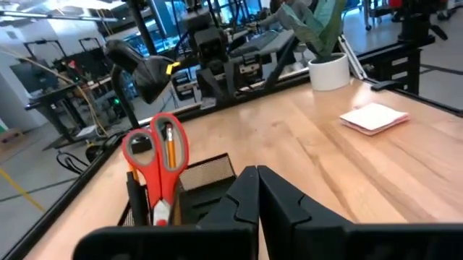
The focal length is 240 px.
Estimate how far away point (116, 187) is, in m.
0.502
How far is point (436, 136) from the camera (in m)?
0.333
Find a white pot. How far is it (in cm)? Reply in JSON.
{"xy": [330, 75], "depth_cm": 58.9}
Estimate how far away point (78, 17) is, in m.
4.414
